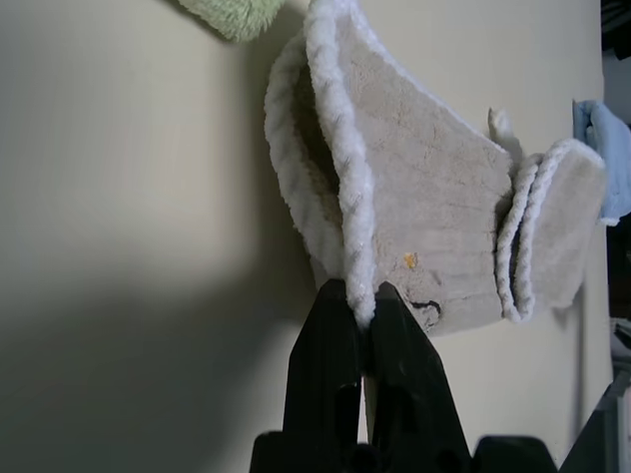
Input: I'm trying to tell which is farther from the camera, point 514,259 or the white piping at 356,295.
Output: point 514,259
Input: Tell me which of point 362,84 and point 449,270 is more distant from the lens.
Output: point 449,270
Input: Point 284,186 or point 416,244: which one is nearer the camera?
Output: point 284,186
Input: Is point 353,262 nearer than 4 centimetres to the camera or not?
Output: no
Input: need distance point 514,259 to point 353,262
Use cm. Round it. Write numbers in words.
Output: seventeen centimetres
Input: From where this photo was taken, how far away is point 282,167? Use cm. Round it. Write numbers in words.
Output: twelve centimetres
Input: Estimate how far point 449,270 lies from the white piping at 356,295 in the physical scene. Use cm. Round it. Write numbers in words.
Output: nine centimetres
